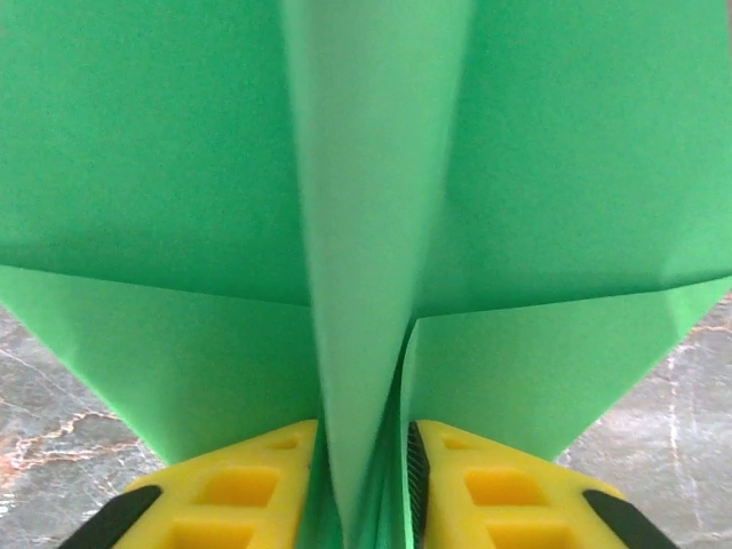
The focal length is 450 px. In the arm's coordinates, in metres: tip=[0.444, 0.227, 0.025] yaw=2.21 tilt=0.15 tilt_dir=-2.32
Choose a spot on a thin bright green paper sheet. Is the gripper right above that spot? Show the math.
Thin bright green paper sheet: at (249, 188)
Going straight down, the gripper lands at: (372, 439)
Gap right in the picture ≈ -0.021 m
Gap up in the picture ≈ 0.052 m
Picture right, in the arm's axes = (cos(yaw), sin(yaw)) = (cos(2.21), sin(2.21)) = (-0.597, 0.803)
Picture up, in the arm's axes = (-sin(yaw), cos(yaw)) = (-0.803, -0.597)
Move = gap right · picture right + gap up · picture up = -0.021 · (-0.597, 0.803) + 0.052 · (-0.803, -0.597) = (-0.029, -0.048) m
New position = tip + move = (0.444, 0.227) + (-0.029, -0.048) = (0.415, 0.179) m
Distance to move = √((-0.029)² + (-0.048)²) = 0.056 m
Lined up (within 0.02 m)? 0.056 ≥ 0.02, so no
